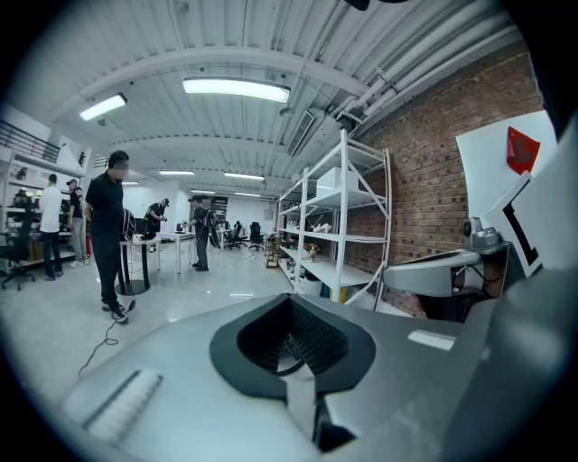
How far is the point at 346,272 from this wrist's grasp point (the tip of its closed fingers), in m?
1.516

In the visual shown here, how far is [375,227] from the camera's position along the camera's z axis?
57.02 inches

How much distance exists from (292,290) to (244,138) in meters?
3.141

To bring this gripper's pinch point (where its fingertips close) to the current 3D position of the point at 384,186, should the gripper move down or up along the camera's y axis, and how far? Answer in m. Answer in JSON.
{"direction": "up", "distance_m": 0.529}

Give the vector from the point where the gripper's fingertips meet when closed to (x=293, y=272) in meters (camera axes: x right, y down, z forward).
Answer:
(0.111, 0.789, 2.458)

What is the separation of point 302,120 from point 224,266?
10.870 feet

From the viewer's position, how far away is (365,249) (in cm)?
156.4

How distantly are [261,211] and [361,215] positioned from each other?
4330 mm

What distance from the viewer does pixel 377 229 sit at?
140.4 centimetres

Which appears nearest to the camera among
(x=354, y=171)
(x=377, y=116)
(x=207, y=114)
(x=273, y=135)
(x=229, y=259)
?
(x=354, y=171)

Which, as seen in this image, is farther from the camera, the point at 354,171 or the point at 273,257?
the point at 273,257

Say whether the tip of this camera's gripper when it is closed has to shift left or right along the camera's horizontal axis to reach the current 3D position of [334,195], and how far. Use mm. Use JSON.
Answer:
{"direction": "right", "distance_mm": 425}

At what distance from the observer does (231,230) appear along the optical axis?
16.172 ft

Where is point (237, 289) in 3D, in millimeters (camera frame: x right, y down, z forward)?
(-810, 971, 2005)

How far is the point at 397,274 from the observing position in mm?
117

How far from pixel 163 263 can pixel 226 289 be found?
1.962m

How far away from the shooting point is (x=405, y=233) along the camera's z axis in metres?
1.068

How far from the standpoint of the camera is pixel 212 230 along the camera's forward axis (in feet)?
8.796

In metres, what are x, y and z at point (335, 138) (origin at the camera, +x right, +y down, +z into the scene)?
(0.768, -1.457, 1.904)

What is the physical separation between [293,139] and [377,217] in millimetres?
1936

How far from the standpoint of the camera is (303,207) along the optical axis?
1.945 m

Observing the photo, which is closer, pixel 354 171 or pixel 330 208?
pixel 354 171

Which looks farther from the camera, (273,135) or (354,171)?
(273,135)

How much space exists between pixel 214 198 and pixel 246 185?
4.370 ft

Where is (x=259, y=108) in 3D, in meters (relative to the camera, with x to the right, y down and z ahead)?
(-0.444, -1.897, 1.723)

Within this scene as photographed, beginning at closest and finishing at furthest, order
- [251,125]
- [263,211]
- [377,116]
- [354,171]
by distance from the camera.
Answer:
[354,171], [377,116], [251,125], [263,211]

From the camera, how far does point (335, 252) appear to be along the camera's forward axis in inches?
81.65
